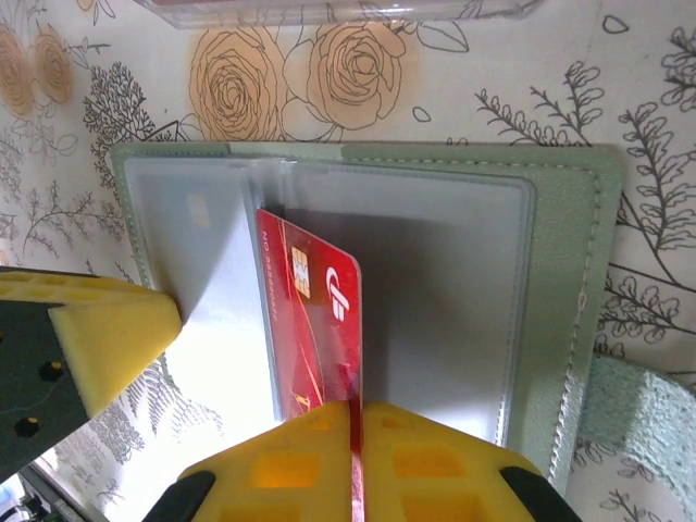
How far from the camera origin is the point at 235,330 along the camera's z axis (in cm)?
15.3

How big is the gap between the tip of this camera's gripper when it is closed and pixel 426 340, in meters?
0.030

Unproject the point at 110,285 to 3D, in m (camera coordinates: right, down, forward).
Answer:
(-0.088, 0.009, 0.154)

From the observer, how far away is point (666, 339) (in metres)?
0.081

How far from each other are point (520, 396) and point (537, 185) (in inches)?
1.98

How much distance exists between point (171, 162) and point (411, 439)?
0.397 ft

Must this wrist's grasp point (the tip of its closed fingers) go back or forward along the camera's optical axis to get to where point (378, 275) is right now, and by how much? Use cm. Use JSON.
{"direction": "forward", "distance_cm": 2.0}

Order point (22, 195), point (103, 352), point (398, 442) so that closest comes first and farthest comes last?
point (398, 442) → point (103, 352) → point (22, 195)

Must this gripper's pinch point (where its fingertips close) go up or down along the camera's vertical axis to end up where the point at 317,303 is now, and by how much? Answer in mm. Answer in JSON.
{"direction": "up", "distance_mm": 25}

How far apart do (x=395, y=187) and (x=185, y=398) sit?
153 millimetres

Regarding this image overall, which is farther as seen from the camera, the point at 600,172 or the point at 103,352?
the point at 103,352

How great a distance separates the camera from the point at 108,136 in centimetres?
16.6

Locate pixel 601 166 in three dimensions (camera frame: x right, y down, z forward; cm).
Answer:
(4.7, -1.7, 7.8)

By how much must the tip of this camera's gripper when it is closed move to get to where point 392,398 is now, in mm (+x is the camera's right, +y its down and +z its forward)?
(11, 5, 31)

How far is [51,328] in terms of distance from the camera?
0.118 meters

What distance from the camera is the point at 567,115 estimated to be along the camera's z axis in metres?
0.079

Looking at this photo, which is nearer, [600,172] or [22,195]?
[600,172]

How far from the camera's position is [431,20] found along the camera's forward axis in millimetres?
87

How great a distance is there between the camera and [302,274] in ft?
0.365

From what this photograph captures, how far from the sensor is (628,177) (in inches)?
3.01

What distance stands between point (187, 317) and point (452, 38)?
136mm

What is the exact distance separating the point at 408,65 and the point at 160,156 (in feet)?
0.323

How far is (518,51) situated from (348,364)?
0.073 meters

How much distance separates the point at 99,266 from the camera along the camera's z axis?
20.5cm

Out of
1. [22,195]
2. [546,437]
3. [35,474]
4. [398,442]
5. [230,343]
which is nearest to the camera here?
[398,442]

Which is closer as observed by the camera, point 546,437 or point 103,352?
point 546,437

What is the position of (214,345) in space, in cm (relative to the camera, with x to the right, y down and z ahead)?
(-5.3, 3.3, 16.4)
